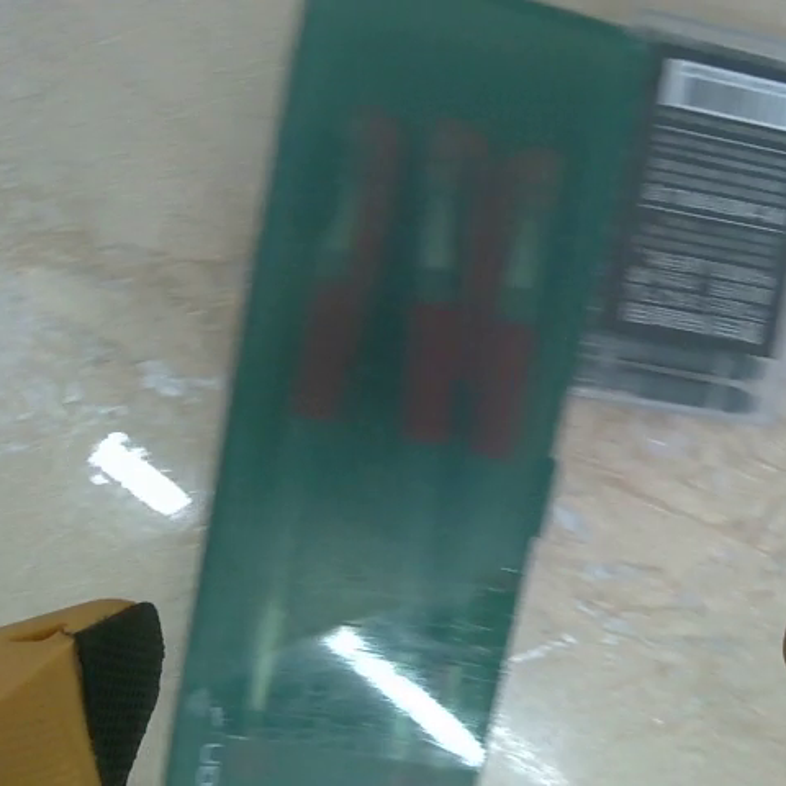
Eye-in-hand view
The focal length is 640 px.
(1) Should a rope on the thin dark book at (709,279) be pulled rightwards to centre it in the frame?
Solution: No.
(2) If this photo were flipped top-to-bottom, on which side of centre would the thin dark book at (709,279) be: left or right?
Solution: Right.
